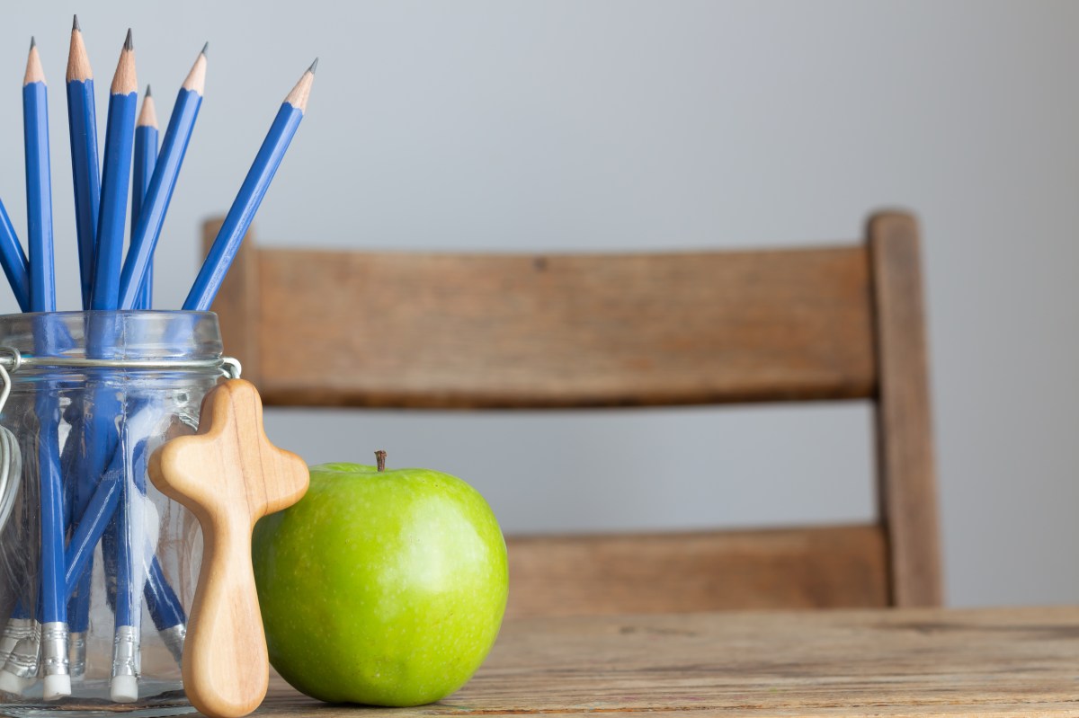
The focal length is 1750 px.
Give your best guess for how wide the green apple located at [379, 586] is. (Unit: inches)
2.9 in
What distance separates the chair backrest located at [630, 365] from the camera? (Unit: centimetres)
109.3 cm
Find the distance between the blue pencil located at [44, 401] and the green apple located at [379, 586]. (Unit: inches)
4.3 in
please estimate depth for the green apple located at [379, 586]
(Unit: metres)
0.505 m
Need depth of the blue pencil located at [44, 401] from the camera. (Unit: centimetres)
49.3 cm
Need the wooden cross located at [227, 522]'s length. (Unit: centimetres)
9.2 cm
